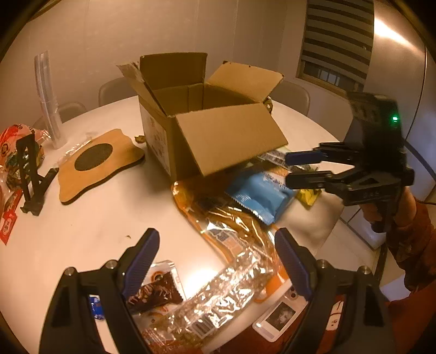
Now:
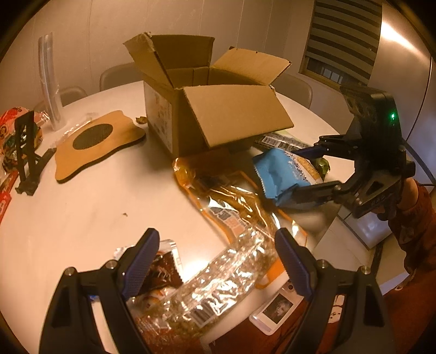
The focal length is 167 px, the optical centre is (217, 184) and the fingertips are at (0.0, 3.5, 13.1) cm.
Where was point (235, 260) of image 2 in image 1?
[233, 278]
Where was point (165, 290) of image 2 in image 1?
[167, 307]
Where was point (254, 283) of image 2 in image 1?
[251, 298]
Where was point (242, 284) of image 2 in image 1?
[240, 300]
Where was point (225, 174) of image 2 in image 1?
[222, 196]
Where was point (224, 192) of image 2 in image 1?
[221, 213]
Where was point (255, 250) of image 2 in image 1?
[252, 268]
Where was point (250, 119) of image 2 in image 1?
[243, 142]
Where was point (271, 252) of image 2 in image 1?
[267, 270]
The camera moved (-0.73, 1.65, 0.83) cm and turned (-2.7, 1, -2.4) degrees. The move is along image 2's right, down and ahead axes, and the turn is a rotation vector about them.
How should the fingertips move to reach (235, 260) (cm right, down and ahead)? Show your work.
In image 1: (233, 278)
Lens distortion: too large to triangulate
Depth ≈ 13.4 cm
Right of the camera ≈ 1.6 cm
Down from the camera ≈ 6.6 cm
Offset = (right, down, depth) − fingertips = (1.6, 6.6, 13.4) − (0.0, 3.5, 13.1) = (1.6, 3.1, 0.3) cm
Would closing now pinch that exact spot? no
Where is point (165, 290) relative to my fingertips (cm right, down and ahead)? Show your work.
In image 1: (167, 307)
Lens distortion: too large to triangulate
Depth ≈ 11.6 cm
Right of the camera ≈ -4.5 cm
Down from the camera ≈ 9.1 cm
Offset = (right, down, depth) − fingertips = (-4.5, 9.1, 11.6) − (0.0, 3.5, 13.1) = (-4.5, 5.6, -1.5) cm
Would closing now pinch that exact spot? no
